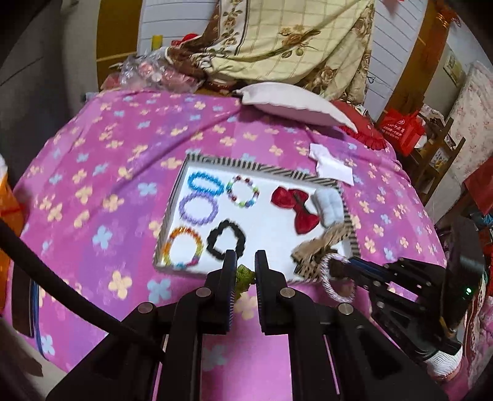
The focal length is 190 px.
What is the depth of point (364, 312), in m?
0.259
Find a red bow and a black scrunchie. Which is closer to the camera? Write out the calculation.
Red bow: at (285, 198), depth ≈ 36.5 cm
Black scrunchie: at (213, 237), depth ≈ 29.1 cm
Depths: 29.1 < 36.5
Closer: black scrunchie
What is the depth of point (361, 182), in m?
0.507
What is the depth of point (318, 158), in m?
0.476
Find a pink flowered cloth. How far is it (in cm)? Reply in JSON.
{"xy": [96, 188], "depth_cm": 28.2}
